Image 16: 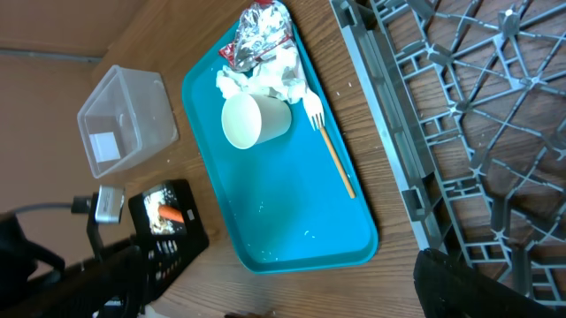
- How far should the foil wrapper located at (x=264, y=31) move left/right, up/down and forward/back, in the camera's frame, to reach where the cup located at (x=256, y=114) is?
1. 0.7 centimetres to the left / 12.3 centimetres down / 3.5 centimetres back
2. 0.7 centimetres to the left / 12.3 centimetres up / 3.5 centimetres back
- 1
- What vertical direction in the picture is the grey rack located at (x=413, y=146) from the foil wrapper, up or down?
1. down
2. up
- 1
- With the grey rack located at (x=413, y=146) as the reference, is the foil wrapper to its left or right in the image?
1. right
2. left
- 2
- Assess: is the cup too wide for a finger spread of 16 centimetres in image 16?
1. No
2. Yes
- 1
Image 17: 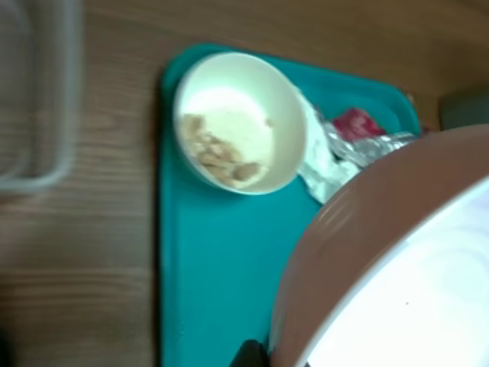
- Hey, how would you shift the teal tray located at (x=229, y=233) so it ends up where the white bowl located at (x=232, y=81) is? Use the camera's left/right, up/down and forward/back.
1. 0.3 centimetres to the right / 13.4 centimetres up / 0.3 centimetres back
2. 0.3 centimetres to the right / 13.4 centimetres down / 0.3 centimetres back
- 1
